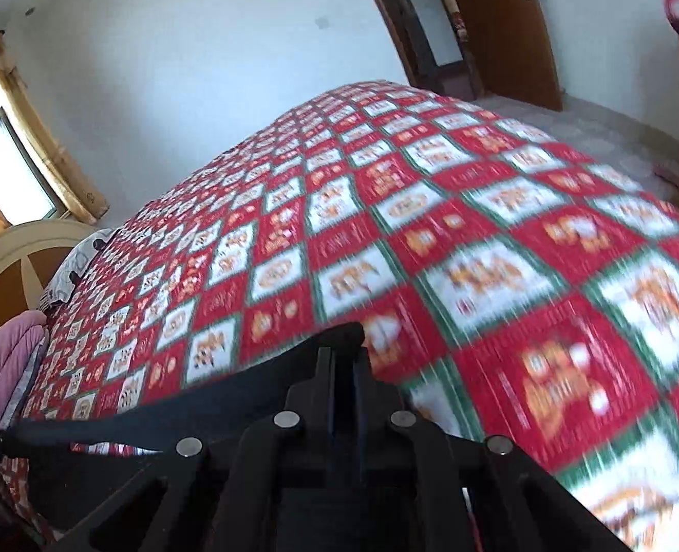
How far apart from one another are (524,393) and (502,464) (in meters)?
0.099

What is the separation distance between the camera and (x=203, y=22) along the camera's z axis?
1.548 m

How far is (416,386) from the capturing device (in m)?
0.187

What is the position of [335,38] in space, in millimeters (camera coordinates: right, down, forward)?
(-30, -1742, 1836)

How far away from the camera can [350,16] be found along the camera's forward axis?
1.740 meters

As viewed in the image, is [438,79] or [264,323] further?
[438,79]

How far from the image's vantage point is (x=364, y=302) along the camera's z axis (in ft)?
0.940

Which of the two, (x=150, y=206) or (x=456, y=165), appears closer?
(x=456, y=165)

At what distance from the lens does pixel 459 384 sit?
0.552 feet

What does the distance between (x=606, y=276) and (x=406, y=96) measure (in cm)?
84.5

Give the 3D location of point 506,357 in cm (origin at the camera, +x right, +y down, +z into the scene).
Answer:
(9.8, 4.8, 16.2)

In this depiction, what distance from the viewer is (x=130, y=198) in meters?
2.187

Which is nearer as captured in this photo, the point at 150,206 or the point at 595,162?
the point at 595,162

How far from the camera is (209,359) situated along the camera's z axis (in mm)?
346

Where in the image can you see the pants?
(156, 409)

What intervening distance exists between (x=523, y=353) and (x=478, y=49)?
300.2cm

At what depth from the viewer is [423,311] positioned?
235 mm

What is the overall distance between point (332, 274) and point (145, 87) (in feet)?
7.976
